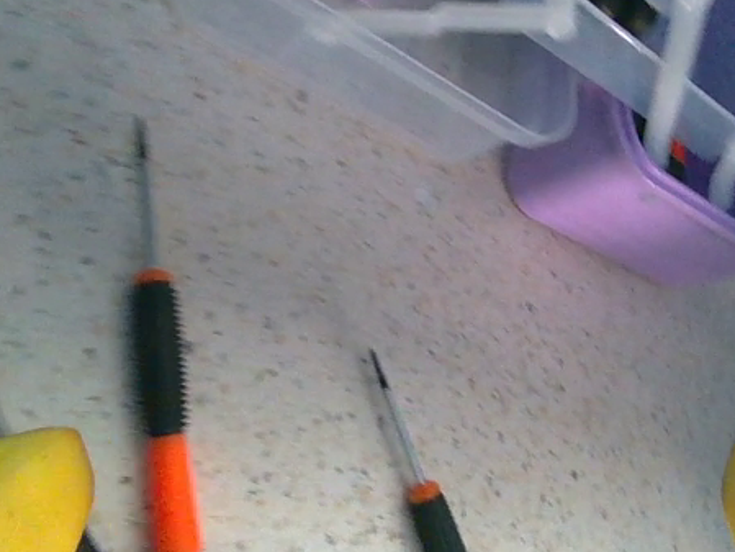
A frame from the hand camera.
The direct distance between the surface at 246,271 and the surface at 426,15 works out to 100 mm.
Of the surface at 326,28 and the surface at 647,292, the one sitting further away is the surface at 647,292.
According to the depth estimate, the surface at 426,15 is 194 mm from the camera.
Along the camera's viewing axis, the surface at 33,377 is 172 mm out.
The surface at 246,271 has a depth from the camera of 213 mm.
